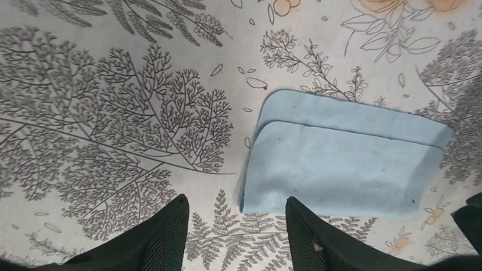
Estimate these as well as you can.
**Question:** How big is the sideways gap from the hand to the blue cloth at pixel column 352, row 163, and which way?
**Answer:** Right 7.1 centimetres.

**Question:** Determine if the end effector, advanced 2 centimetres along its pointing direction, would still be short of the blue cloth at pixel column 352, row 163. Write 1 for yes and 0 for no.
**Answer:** 1

